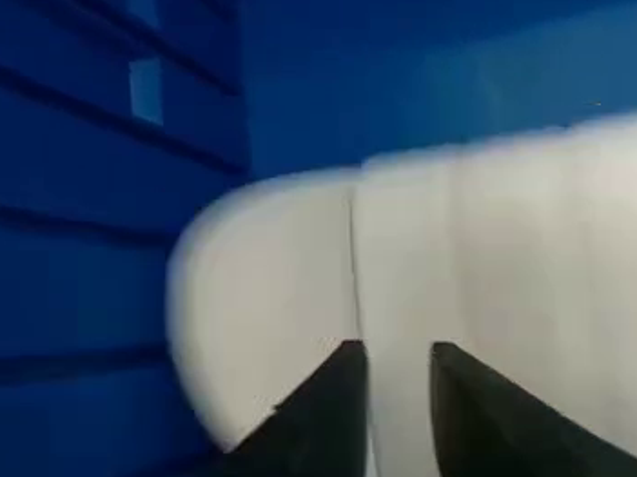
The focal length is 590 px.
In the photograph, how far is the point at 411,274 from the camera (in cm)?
13.8

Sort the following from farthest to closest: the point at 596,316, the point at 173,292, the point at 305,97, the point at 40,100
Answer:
the point at 305,97 > the point at 173,292 > the point at 40,100 > the point at 596,316

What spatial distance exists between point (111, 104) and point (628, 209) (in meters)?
0.134

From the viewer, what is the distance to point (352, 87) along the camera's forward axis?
217 mm

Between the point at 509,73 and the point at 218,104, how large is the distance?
0.101 m

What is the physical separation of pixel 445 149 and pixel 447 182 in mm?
67

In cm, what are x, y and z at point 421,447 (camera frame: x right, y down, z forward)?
(2.5, 5.0, 13.7)

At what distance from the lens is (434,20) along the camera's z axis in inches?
8.18

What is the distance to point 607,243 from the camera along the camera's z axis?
4.72 inches

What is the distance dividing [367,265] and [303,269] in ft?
0.067

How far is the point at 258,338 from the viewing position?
16.1 cm

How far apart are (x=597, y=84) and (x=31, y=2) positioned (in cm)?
16.3

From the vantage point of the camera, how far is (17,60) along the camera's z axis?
5.59 inches

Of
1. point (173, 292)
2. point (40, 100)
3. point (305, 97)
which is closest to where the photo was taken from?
point (40, 100)

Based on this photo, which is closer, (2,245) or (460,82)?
(2,245)

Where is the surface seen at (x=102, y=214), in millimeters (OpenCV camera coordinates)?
(-57, -6, 157)

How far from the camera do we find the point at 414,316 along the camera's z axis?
0.449ft

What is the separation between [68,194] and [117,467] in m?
0.068

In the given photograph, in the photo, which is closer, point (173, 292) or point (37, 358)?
point (37, 358)

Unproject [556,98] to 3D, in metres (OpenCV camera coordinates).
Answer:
(0.077, -0.045, 0.188)

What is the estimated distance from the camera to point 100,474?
0.140 m

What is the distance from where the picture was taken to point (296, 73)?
0.226 m

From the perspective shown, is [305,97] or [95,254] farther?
[305,97]
